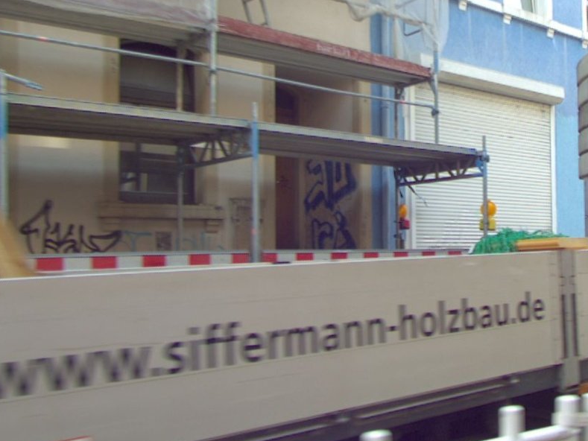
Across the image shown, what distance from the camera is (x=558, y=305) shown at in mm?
3350

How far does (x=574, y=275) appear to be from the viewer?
3.42 meters

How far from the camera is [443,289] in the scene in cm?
295

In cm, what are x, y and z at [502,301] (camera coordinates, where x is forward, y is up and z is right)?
(314, -34, 91)

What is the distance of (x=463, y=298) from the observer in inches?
120

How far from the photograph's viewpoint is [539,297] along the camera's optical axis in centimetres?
335

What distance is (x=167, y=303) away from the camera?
16.3 feet

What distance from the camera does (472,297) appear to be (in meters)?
3.02

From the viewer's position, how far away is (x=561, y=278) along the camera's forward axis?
337 cm

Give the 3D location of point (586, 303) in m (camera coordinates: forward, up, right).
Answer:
(3.50, -0.39, 1.44)

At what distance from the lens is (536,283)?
10.7 feet
